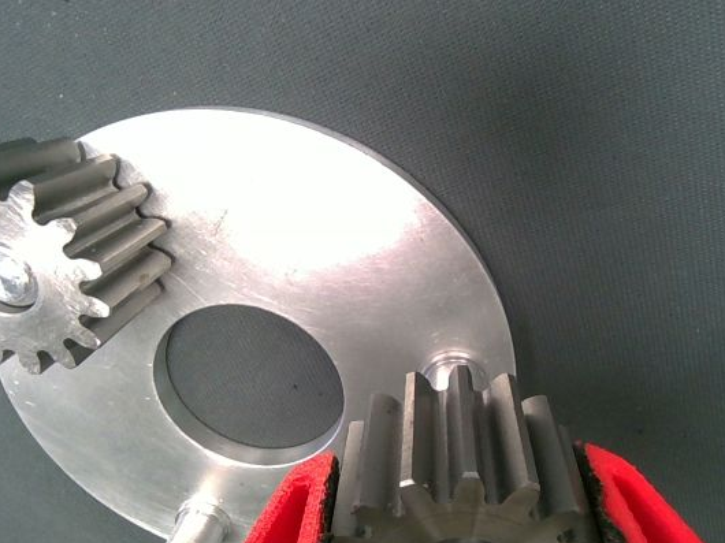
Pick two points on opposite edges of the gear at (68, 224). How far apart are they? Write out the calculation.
True span ~ 4.6 cm
Opposite edges: (68, 140), (68, 367)
Apparent span = 367 - 140 = 227 px
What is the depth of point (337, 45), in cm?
10.5
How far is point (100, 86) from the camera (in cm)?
11.2
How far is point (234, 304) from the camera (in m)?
0.128
